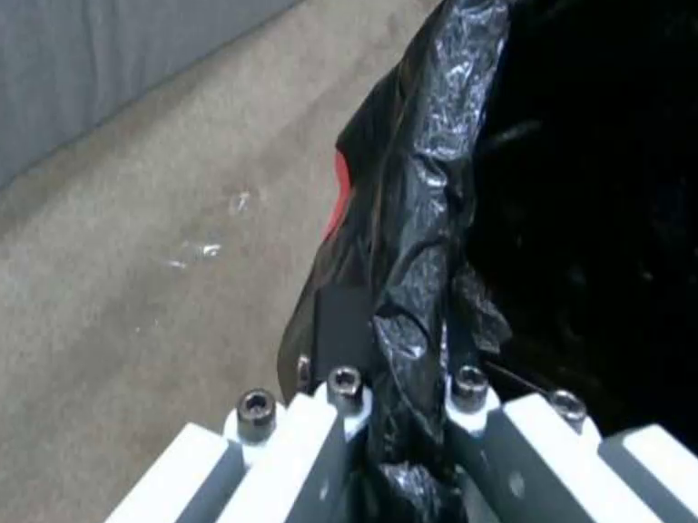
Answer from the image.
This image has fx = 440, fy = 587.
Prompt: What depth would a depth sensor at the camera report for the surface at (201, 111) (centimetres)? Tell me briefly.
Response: Estimated at 60.8 cm.

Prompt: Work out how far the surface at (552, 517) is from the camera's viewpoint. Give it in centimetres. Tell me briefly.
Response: Somewhere near 7.4 cm.

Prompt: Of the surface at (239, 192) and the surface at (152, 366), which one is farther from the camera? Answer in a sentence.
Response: I think the surface at (239, 192).

